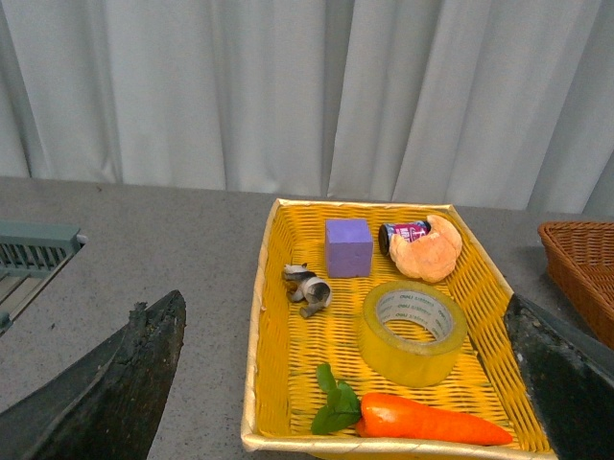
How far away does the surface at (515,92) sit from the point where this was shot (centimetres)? The depth is 61.8 cm.
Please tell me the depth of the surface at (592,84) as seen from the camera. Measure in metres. I'd say 0.623 m.
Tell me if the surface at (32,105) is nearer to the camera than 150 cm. Yes.
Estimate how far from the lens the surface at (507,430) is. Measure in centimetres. The surface at (507,430) sits about 35.3 cm away.
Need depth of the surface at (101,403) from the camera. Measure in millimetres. I'd say 65 mm.
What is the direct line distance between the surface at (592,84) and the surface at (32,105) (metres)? Roughly 0.946 m.
